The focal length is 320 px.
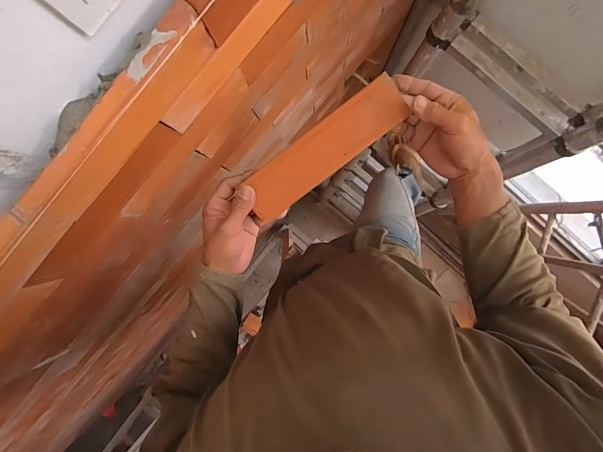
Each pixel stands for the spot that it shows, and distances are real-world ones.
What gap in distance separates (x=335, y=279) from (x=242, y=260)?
0.125 metres

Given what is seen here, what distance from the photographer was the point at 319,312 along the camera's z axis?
0.341 metres

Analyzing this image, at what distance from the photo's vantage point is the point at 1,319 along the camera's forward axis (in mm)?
351

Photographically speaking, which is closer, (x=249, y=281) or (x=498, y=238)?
(x=498, y=238)

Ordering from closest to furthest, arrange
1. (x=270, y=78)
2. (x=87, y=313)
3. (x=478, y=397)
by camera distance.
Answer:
(x=478, y=397)
(x=270, y=78)
(x=87, y=313)

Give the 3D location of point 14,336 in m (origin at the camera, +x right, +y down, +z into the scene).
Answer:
(-0.365, 0.141, 0.407)

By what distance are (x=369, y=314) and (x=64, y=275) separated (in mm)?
379

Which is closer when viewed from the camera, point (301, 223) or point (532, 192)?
point (532, 192)

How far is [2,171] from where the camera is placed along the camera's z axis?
26.8cm

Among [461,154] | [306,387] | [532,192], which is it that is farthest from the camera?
[532,192]

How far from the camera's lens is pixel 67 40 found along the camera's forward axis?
0.230m

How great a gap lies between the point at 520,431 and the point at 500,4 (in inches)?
35.09

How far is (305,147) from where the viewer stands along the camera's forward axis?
39.2 centimetres

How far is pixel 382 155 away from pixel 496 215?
993mm

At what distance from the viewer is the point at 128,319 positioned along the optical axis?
2.691 feet

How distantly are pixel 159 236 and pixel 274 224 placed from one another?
180.9 cm

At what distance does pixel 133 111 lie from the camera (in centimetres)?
27.7

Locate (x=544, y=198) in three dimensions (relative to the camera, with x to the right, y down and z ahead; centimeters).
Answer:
(119.4, -13.7, 157.0)

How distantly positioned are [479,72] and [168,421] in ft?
2.941

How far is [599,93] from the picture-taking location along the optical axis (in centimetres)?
70.2

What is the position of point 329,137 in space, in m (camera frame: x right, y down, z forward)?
(0.034, -0.108, 0.388)

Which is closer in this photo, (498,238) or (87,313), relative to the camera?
(498,238)

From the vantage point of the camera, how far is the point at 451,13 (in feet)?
2.224
